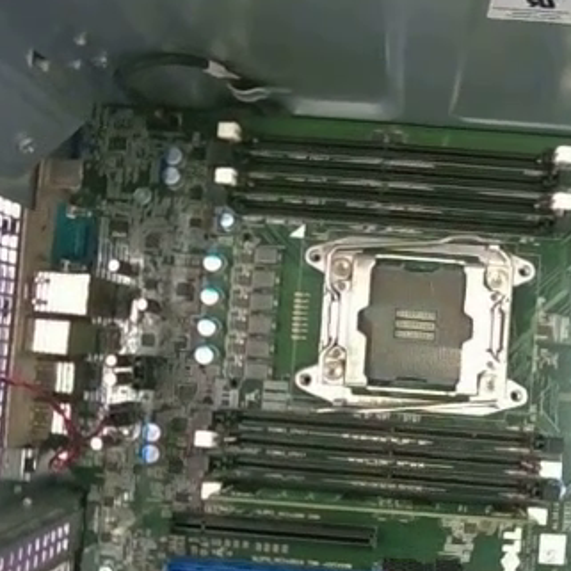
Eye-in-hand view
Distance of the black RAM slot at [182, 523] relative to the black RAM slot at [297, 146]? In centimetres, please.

Estimated: 17.7 cm.

